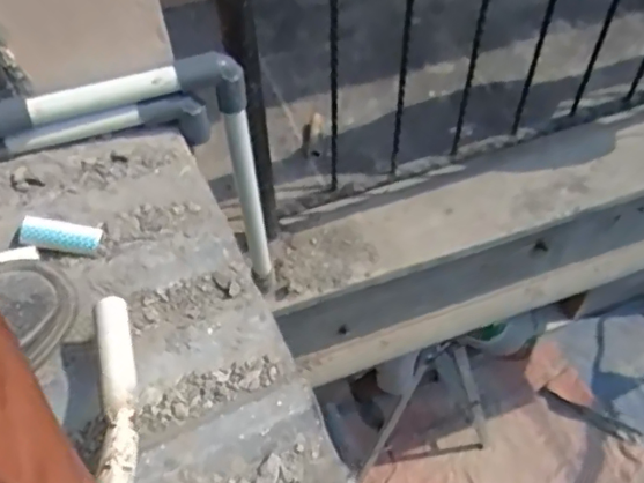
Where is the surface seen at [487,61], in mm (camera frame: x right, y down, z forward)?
(315, -343, 1264)

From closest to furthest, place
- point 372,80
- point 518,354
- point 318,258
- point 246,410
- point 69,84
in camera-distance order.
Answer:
point 246,410, point 69,84, point 318,258, point 372,80, point 518,354

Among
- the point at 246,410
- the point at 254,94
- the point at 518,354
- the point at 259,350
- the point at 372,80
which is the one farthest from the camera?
the point at 518,354

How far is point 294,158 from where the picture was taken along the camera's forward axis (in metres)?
1.183

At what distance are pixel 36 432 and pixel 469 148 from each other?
0.828 meters

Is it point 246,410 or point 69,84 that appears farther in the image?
point 69,84

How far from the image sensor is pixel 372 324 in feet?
4.153

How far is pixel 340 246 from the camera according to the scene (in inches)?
40.91

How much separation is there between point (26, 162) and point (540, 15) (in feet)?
3.493

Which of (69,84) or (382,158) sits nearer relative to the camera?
(69,84)

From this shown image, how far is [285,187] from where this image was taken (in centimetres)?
114.0

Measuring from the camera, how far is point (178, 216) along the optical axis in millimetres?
617

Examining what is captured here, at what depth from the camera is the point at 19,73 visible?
1.989 ft

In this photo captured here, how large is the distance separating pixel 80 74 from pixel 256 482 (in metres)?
0.395

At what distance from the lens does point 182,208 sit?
0.623 m

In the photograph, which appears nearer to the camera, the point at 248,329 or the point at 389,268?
the point at 248,329

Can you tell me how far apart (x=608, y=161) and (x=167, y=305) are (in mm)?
836

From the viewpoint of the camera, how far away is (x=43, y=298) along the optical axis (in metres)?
0.498

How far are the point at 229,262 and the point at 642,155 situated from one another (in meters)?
0.813

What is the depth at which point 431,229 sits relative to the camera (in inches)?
41.45

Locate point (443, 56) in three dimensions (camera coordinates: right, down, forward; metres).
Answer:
(0.232, -0.356, 1.268)

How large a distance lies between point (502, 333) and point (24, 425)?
208.0 cm

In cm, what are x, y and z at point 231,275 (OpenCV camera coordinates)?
(-8.1, 3.0, 58.6)
